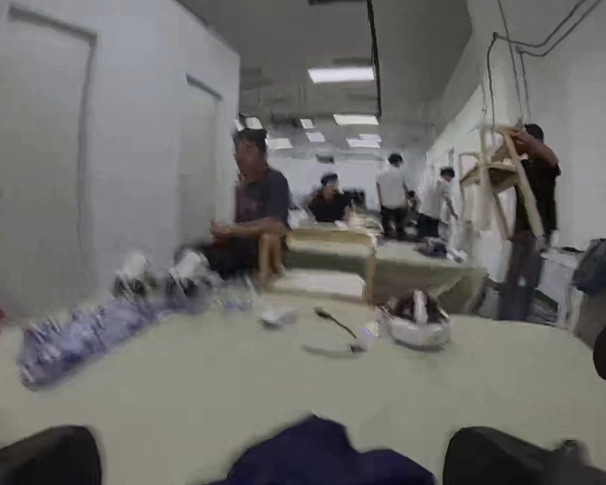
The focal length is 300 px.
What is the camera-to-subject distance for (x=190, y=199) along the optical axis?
299.4 cm

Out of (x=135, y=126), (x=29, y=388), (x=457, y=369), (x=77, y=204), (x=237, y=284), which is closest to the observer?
(x=29, y=388)

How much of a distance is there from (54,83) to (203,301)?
189.1 centimetres

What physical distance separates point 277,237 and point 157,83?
2.037m

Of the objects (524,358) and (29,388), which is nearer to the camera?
(29,388)

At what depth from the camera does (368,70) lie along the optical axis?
208.09 inches

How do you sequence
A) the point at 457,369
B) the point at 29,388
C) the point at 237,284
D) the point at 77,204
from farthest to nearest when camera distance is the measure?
the point at 77,204 → the point at 237,284 → the point at 457,369 → the point at 29,388

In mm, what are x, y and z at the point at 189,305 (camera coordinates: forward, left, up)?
(954, 386, -208)

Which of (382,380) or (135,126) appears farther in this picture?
(135,126)

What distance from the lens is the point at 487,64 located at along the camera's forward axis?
360.9 centimetres

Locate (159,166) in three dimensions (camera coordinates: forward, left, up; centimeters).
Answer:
(249.2, 127.7, 72.6)

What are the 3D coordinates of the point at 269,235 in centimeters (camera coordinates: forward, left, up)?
(152.6, 16.9, 3.7)

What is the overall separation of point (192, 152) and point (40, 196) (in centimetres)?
174.2

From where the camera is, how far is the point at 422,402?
0.507 m

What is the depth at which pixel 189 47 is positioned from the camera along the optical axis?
2.630 metres

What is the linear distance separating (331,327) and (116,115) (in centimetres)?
226.8

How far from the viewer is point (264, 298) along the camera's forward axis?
1.102 m

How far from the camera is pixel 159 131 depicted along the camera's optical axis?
243.9 centimetres

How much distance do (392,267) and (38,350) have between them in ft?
6.664

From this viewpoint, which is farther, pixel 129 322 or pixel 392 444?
pixel 129 322

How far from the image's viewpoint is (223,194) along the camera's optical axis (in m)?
3.630

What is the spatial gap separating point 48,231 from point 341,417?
2.054 m

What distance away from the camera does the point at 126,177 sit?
2.127 m
